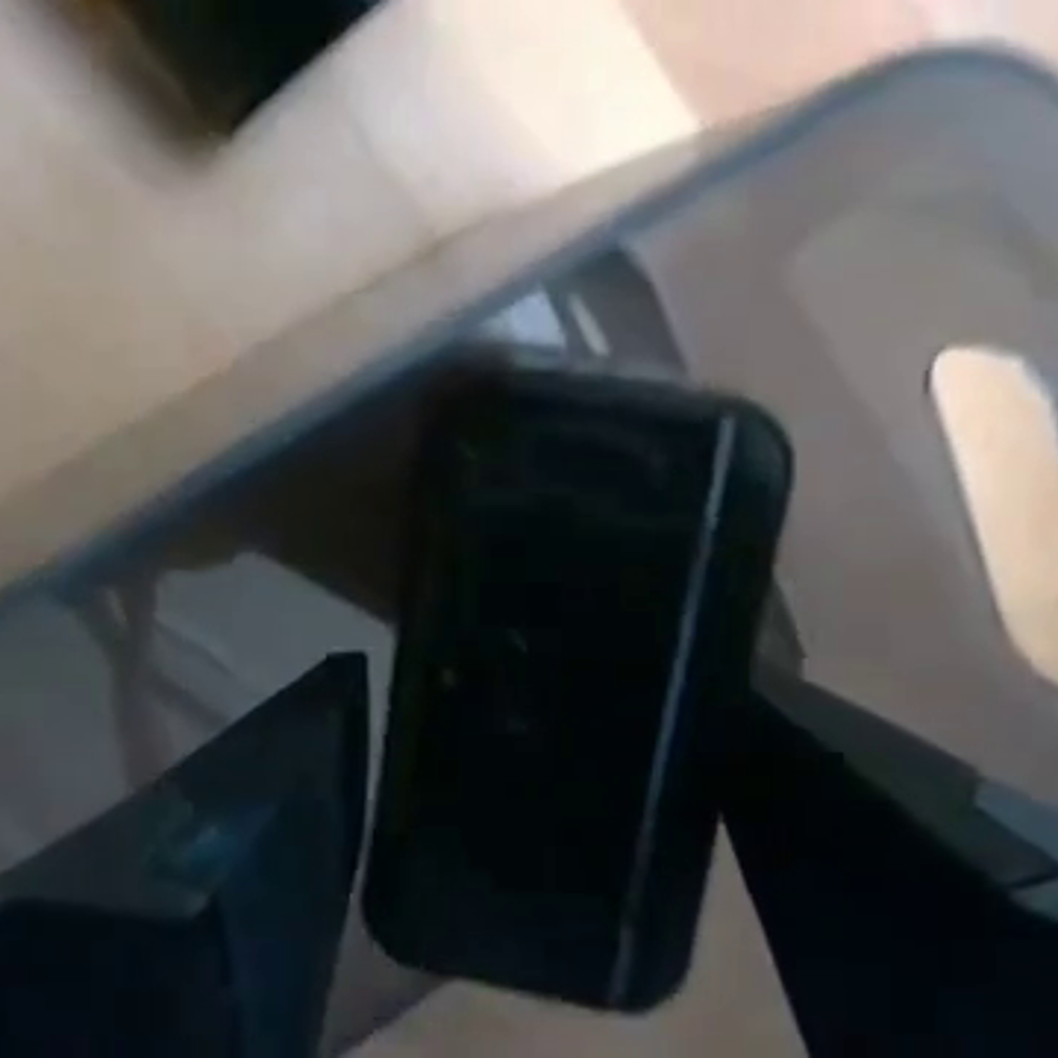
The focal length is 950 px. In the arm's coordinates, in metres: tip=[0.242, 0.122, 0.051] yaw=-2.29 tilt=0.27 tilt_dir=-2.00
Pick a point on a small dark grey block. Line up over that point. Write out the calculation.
Small dark grey block: at (574, 677)
Going straight down, the gripper lands at: (560, 681)
Offset right in the picture ≈ -0.006 m
Offset up in the picture ≈ 0.010 m
Picture right, in the arm's axes = (cos(yaw), sin(yaw)) = (cos(-2.29), sin(-2.29)) = (-0.659, -0.752)
Picture up, in the arm's axes = (-sin(yaw), cos(yaw)) = (0.752, -0.659)
Move = offset right × picture right + offset up × picture up = -0.006 × (-0.659, -0.752) + 0.010 × (0.752, -0.659) = (0.011, -0.002) m
Goal = tip + move = (0.242, 0.122) + (0.011, -0.002) = (0.253, 0.120) m
Distance to move = √(0.011² + (-0.002)²) = 0.011 m
Lined up already (within 0.02 m)? 0.011 < 0.02, so yes
